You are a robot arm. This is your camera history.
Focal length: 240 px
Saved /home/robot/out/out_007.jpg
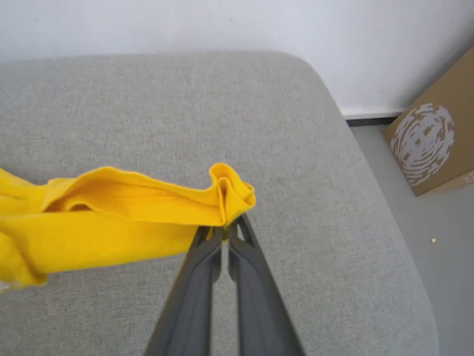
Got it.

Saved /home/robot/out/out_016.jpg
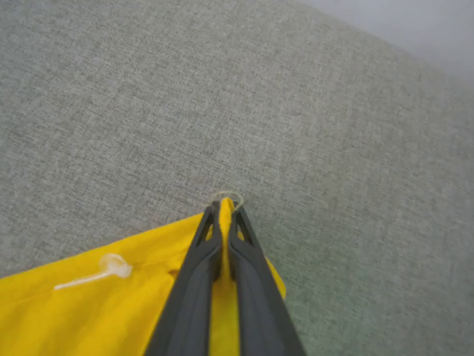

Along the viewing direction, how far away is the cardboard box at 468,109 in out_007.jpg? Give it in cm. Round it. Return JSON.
{"answer_cm": 57}
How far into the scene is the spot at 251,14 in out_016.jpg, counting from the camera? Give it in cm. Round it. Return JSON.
{"answer_cm": 16}
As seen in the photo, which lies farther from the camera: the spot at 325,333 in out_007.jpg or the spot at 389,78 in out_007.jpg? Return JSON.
{"answer": "spot at 389,78 in out_007.jpg"}
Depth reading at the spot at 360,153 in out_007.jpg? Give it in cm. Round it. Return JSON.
{"answer_cm": 34}
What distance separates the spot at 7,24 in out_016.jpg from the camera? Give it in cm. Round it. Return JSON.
{"answer_cm": 12}
